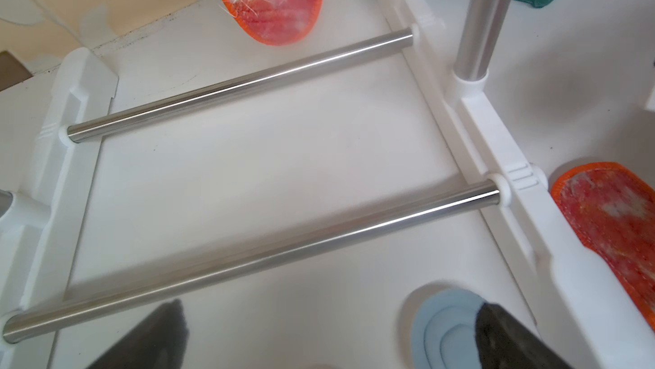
Operator: If the steel bar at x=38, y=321 slid a bit rightward in the camera's view, would the room between it and the gripper become smaller or larger?
(a) smaller (b) larger
Robot: a
Operator: If the hand sits mid-frame, which side of it, right or left, has more room to spare because of the steel bar?
(a) left (b) right
Robot: b
